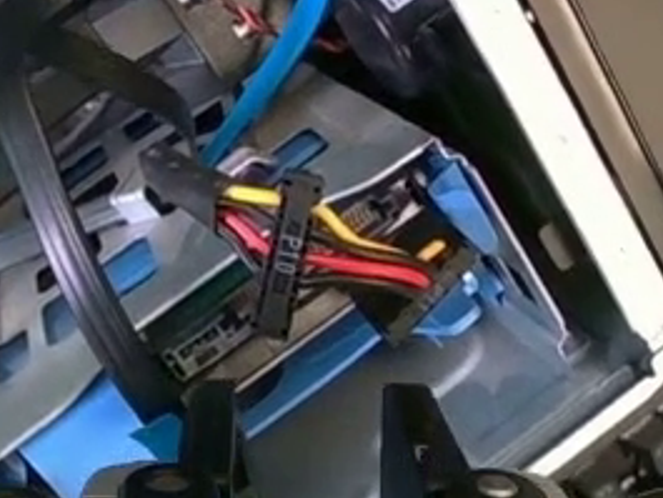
Estimate how far from the lens pixel (x=143, y=18) is. Roughly is fine. Tell me briefly.
=> 22 centimeters from the camera.
I want to know how far the disk near (x=216, y=346) is from the camera. Roughly is fine. Tell me briefly.
=> 20 centimeters, roughly.
Depth to pixel (x=334, y=434), please. Roughly is fine. Tell me briefly.
=> That's 26 centimeters.
Less than 50 centimeters between the lens and pixel (x=456, y=414)?
=> yes
